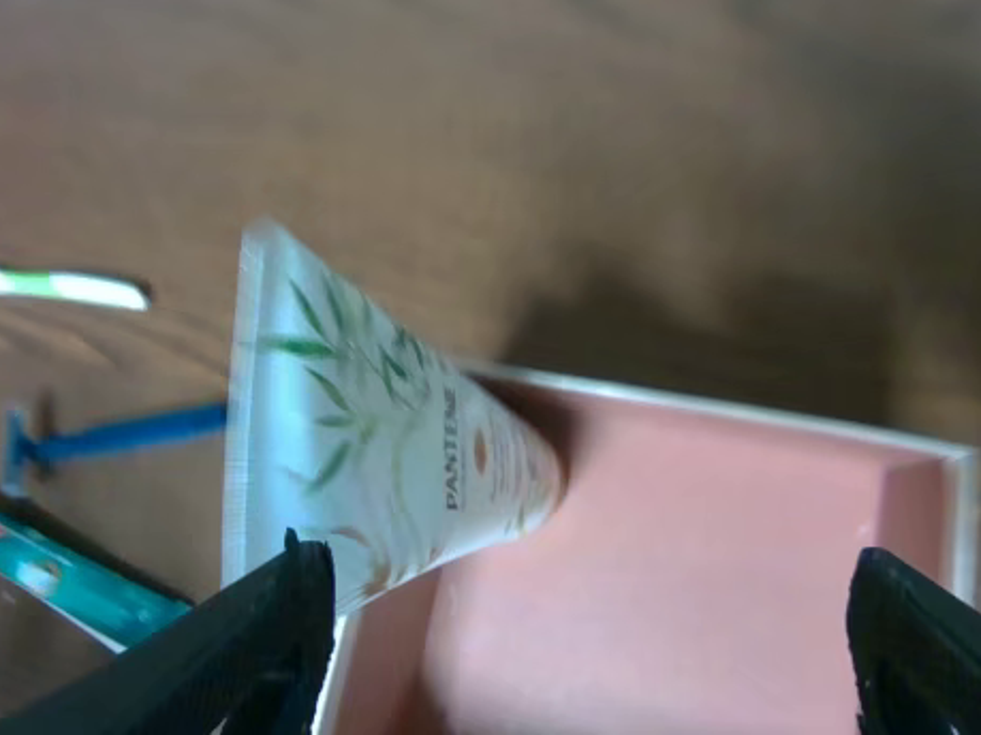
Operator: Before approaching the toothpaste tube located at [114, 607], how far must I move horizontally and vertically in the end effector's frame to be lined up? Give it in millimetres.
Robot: left by 220 millimetres, down by 169 millimetres
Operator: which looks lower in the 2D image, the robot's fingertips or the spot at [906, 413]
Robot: the robot's fingertips
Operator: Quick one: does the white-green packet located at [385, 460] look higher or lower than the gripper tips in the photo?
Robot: higher
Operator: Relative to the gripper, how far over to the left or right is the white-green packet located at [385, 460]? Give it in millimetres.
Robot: left by 43 millimetres
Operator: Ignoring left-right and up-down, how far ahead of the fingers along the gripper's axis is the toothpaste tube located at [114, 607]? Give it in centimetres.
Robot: around 16.4 centimetres
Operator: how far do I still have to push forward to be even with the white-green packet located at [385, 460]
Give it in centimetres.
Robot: around 5.0 centimetres
